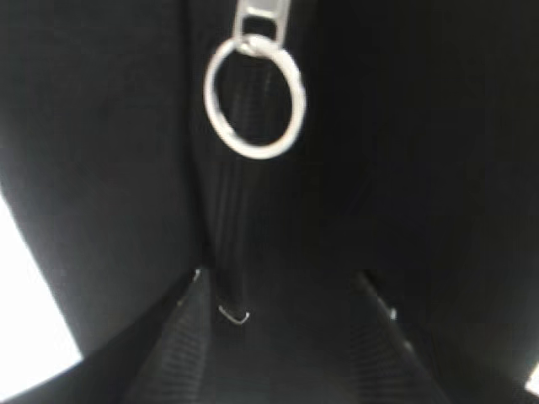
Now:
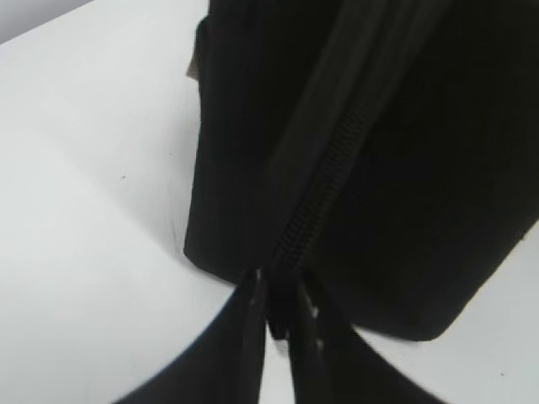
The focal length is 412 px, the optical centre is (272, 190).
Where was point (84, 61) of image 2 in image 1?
out of view
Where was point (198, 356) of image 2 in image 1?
on the gripper
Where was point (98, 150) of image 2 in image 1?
out of view
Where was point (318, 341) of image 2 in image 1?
on the gripper
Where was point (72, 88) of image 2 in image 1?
out of view
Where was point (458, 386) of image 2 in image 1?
out of view
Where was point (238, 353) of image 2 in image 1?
on the gripper
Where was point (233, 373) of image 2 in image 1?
on the gripper
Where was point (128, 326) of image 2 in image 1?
out of view
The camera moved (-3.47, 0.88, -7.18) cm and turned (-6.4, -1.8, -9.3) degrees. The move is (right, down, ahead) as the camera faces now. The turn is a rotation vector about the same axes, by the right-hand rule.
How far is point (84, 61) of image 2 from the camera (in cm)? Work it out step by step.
Same point in image 1: out of view, so can't triangulate
Depth ≈ 37.8 cm
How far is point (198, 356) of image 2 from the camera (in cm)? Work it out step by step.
Same point in image 1: it moves with the camera, so can't triangulate
Depth ≈ 7.5 cm
